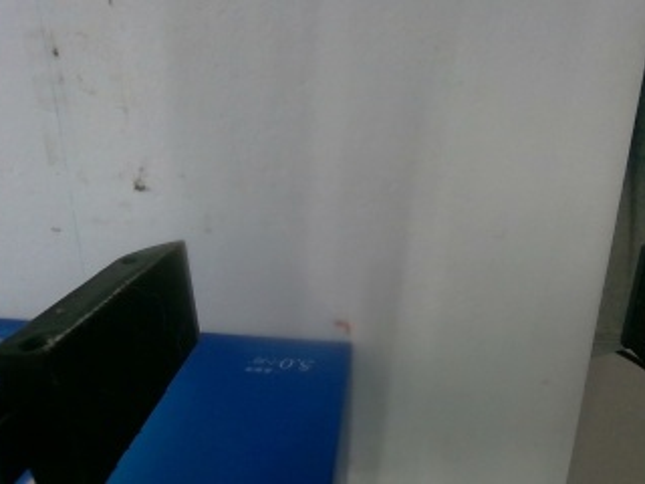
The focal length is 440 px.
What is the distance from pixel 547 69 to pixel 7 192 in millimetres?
294

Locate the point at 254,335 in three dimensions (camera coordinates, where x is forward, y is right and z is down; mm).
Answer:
(259, -39, 55)

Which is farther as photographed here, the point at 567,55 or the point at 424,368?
the point at 424,368

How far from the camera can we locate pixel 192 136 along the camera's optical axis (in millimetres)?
234

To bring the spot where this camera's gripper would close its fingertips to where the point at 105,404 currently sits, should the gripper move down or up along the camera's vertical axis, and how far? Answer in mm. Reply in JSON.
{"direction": "down", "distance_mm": 18}

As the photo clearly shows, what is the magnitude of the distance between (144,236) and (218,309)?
0.058m

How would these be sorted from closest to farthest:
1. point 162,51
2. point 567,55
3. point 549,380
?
point 567,55
point 162,51
point 549,380

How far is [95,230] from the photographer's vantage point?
256mm

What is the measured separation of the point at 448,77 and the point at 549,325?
14.7cm

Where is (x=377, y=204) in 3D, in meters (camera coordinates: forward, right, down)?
(0.230, 0.030, -0.020)

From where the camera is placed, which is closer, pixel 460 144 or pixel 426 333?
pixel 460 144

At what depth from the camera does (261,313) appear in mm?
256

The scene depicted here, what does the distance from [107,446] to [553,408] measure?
25.7cm

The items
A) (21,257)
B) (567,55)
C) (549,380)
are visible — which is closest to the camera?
(567,55)

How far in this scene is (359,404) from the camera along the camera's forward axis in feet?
0.868

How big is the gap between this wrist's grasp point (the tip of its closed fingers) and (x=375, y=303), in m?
0.138

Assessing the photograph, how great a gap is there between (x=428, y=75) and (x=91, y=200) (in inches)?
7.58

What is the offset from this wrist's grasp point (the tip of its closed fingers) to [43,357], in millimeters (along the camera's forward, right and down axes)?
(-53, -56, 8)

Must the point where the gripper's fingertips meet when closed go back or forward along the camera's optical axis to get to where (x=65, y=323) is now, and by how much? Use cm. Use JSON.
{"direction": "back", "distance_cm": 4.6}

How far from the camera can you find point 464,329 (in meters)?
0.243

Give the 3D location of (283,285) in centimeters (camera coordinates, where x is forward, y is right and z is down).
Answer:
(25.0, -2.2, 2.4)

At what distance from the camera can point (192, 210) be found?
0.804ft

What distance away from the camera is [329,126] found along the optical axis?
0.731 ft

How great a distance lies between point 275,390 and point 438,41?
7.28 inches

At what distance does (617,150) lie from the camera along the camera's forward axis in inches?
8.13

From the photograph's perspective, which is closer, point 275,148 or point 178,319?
point 178,319

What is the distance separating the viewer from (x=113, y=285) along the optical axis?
7.5 cm
